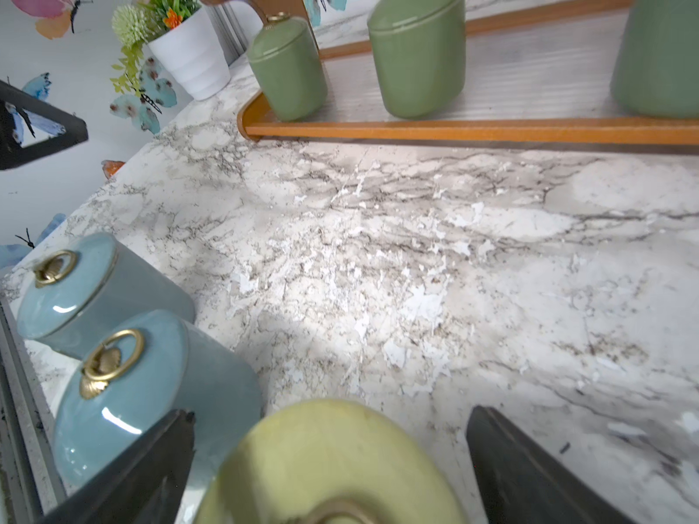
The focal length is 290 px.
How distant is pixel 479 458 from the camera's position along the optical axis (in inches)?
3.85

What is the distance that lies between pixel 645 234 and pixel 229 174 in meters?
0.385

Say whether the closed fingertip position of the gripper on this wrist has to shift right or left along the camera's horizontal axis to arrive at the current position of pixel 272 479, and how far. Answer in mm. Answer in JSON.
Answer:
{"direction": "left", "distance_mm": 18}

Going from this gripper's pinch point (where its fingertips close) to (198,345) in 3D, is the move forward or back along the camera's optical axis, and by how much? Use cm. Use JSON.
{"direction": "forward", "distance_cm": 4.9}

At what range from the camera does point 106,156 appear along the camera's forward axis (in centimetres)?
56.3

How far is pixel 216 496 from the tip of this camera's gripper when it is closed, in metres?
0.039

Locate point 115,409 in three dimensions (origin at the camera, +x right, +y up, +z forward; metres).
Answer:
(-0.097, -0.057, 0.113)

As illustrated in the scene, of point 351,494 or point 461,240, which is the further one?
point 461,240

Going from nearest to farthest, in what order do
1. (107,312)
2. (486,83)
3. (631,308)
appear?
(631,308), (107,312), (486,83)

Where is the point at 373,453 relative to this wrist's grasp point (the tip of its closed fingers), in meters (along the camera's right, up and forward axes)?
(0.010, 0.003, -0.015)

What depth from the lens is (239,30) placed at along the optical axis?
0.689 metres

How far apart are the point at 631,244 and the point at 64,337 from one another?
33.7cm

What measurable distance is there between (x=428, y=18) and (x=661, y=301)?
0.691 ft

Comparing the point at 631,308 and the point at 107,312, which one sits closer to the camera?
the point at 631,308

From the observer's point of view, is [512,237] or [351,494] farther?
[512,237]

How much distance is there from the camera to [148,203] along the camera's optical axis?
402mm

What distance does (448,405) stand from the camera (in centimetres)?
15.7

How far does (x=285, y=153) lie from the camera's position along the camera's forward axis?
0.352 meters

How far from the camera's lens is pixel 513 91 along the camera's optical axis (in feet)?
0.898

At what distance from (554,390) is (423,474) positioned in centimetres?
10.6

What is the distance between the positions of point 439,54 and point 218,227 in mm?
254

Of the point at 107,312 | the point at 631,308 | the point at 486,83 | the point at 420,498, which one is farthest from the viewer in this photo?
the point at 486,83

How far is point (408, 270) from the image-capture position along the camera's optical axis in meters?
0.209

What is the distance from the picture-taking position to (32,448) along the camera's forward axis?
246mm

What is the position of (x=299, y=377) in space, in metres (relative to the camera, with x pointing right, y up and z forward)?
(-0.034, -0.070, 0.189)

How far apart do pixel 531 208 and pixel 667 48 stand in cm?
9.4

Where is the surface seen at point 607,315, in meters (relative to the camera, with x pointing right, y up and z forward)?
(0.128, -0.025, 0.160)
